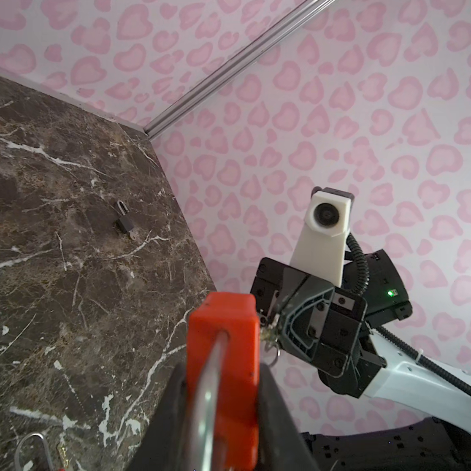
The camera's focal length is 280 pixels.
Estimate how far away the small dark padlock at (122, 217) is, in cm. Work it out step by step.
Real span ≈ 6.3 cm
Edges: (116, 202), (128, 233)
Apparent span = sqrt((128 - 116)^2 + (233 - 202)^2) = 33 px
Distance from the camera = focal length * real span / apparent span = 280 * 6.3 / 33 = 53.5 cm
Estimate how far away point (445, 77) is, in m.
0.648
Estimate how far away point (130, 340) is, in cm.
43.1
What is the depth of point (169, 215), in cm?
71.3
